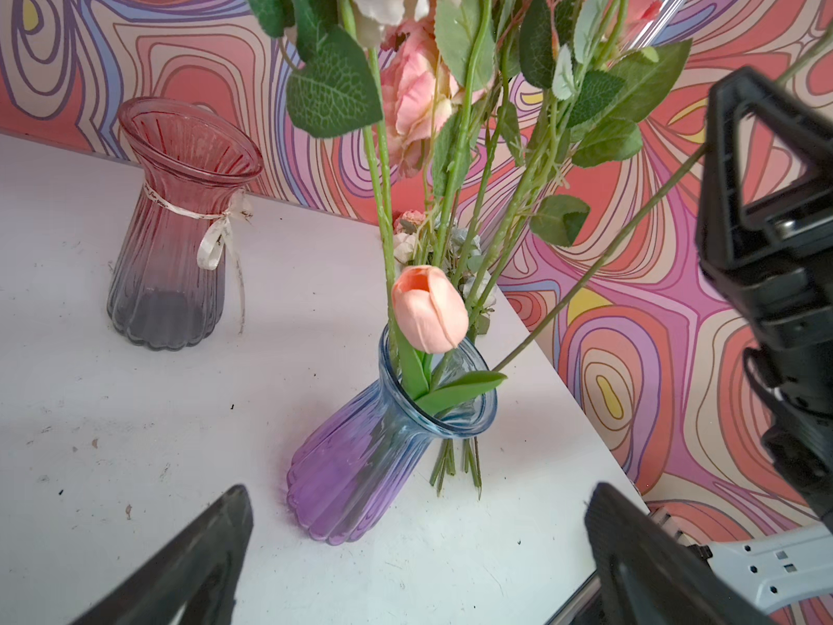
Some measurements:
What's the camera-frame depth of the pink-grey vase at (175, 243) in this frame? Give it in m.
That's 0.307 m.
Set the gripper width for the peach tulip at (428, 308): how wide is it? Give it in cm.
Roughly 3.3 cm.
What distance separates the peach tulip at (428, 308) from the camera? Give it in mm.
It's about 160 mm away.
